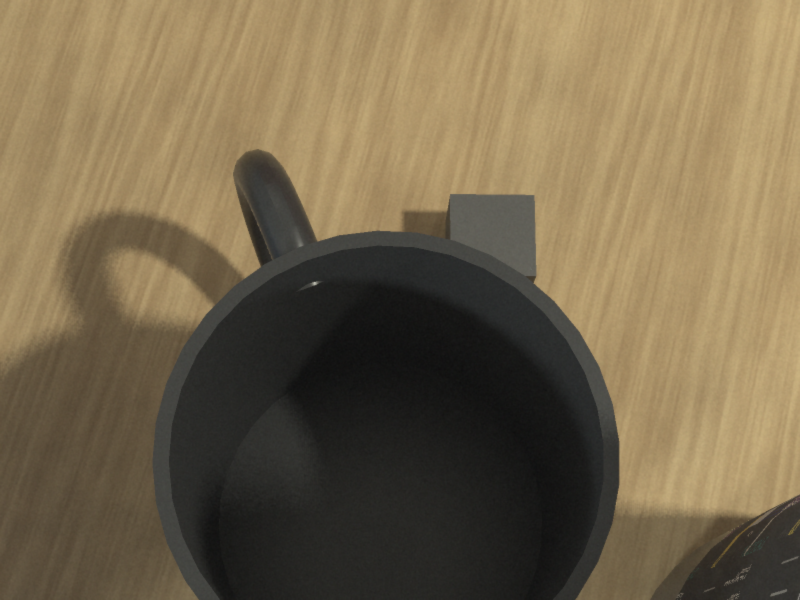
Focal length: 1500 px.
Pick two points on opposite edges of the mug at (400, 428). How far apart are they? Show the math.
Actual size ≈ 8.5 cm
Opposite edges: (178, 358), (616, 496)
Size in the image = √((616 − 178)² + (496 − 358)²) = 459 px
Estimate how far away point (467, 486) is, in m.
0.373
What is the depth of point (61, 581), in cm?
36.9
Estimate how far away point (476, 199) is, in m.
0.375
